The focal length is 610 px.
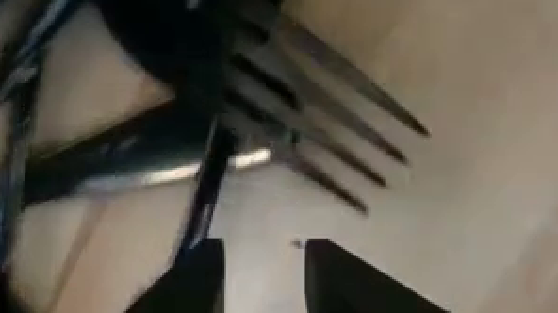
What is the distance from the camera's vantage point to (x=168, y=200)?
128mm

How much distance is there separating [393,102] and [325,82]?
1.4 cm

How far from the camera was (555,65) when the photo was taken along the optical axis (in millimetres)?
120

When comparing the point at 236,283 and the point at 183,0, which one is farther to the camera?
the point at 236,283

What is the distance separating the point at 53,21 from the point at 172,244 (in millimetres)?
53

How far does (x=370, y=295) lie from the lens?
8.2 centimetres

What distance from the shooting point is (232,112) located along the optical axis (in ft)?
0.393

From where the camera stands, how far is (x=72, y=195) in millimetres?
126

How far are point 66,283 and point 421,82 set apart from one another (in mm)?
88

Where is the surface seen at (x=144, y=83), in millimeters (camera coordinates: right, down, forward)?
(-27, -14, 118)

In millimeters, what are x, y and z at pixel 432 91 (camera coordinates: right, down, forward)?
(29, -12, 121)

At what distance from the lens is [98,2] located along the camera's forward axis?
112 millimetres

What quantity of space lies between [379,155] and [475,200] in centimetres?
2.2

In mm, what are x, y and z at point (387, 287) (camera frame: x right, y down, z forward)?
(15, 18, 86)

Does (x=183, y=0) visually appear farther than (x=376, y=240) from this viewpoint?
No

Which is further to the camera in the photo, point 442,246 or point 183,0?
point 442,246

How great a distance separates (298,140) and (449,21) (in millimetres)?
36

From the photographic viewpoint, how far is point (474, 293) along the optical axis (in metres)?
0.138

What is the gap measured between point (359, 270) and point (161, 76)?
0.175ft

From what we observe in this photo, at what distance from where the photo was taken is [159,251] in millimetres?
133

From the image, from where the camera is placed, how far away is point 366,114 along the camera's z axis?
0.122m
